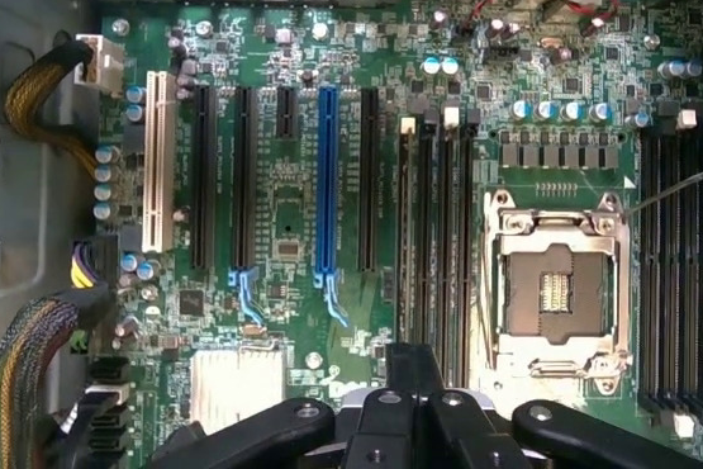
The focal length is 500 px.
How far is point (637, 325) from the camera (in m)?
0.253
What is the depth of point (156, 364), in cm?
24.8
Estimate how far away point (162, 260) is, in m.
0.249
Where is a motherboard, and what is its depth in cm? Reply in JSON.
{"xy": [284, 217], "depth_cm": 25.1}
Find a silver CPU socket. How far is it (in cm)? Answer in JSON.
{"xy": [560, 285], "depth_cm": 25.2}
